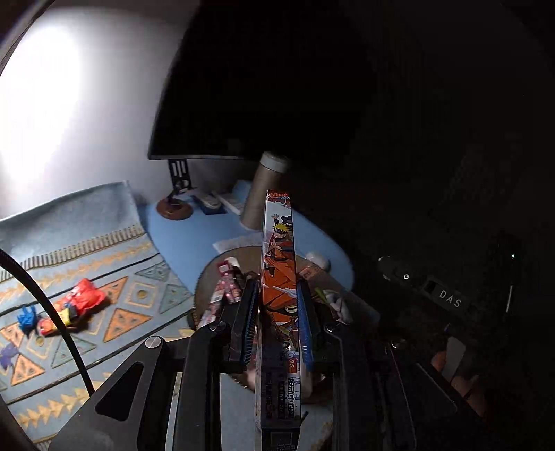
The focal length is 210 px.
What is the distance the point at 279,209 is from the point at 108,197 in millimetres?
356

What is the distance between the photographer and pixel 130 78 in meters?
0.247

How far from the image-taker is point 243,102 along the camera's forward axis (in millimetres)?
341

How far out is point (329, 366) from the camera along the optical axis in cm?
6.7

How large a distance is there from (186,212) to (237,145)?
8.05 inches

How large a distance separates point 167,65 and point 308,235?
50.0cm

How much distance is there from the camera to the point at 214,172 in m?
0.541

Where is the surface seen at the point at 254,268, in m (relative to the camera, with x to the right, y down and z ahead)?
(-0.034, 0.061, 0.343)

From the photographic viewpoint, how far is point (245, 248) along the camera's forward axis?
347 millimetres

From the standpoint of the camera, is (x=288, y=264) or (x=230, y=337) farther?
(x=288, y=264)

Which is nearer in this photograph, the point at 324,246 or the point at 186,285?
the point at 186,285

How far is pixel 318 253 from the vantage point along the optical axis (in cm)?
49.2

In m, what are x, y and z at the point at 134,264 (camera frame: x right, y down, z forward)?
(-0.240, 0.057, 0.305)

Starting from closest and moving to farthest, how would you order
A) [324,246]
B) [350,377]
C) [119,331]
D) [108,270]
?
[350,377] < [119,331] < [108,270] < [324,246]

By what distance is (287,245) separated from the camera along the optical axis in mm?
133

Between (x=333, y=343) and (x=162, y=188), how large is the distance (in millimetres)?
494

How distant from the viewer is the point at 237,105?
33.7 centimetres

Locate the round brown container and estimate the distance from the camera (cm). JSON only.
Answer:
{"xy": [222, 267], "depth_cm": 25.9}
